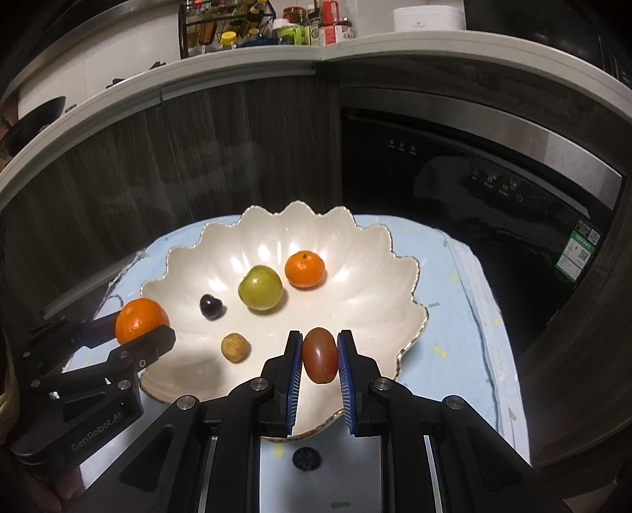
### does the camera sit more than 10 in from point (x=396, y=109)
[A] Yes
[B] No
A

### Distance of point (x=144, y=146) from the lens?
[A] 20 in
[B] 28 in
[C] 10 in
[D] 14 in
D

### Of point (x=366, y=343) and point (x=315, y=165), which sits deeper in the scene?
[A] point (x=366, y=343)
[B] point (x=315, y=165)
B

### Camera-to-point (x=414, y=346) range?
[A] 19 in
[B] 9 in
B

